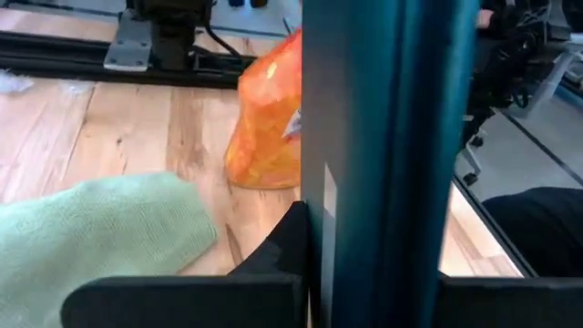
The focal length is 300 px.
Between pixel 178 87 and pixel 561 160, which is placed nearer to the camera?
pixel 178 87

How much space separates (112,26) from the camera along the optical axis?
48.5 centimetres

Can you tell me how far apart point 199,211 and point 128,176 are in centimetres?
6.1

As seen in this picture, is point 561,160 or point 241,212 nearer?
point 241,212

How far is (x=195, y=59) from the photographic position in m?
0.427

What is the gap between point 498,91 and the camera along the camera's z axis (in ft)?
1.932

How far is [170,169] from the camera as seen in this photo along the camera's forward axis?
313 mm

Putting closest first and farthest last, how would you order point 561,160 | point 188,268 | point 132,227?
point 132,227 < point 188,268 < point 561,160

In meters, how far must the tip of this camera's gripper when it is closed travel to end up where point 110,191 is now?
0.169

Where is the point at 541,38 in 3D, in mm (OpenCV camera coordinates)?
(431, -224, 508)

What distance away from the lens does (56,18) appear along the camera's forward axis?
46.8 centimetres

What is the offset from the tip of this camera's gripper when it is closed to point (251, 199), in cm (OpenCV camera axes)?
(-5.4, 1.5, 19.9)

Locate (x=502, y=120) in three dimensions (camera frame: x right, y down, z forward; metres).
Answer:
(1.546, -0.345, 2.167)

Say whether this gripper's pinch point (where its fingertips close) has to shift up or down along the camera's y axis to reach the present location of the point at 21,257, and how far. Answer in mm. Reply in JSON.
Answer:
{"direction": "down", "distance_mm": 34}

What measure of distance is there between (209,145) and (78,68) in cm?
20.7

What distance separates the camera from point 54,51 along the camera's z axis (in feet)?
1.285

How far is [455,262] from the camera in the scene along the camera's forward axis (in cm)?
30.7

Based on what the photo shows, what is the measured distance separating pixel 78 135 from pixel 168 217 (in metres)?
0.184

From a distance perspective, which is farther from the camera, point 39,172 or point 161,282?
point 39,172

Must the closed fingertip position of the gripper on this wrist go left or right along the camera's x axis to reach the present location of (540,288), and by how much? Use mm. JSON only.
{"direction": "right", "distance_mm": 19}

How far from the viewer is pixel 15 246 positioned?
0.564ft

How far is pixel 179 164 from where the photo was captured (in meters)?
0.321

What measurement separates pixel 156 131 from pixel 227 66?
15.7 centimetres

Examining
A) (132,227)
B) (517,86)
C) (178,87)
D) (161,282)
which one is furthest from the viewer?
(517,86)

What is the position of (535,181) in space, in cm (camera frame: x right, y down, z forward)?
(141.7, 8.5, 171.4)

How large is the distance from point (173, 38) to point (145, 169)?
0.602ft

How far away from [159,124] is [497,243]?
42.4 cm
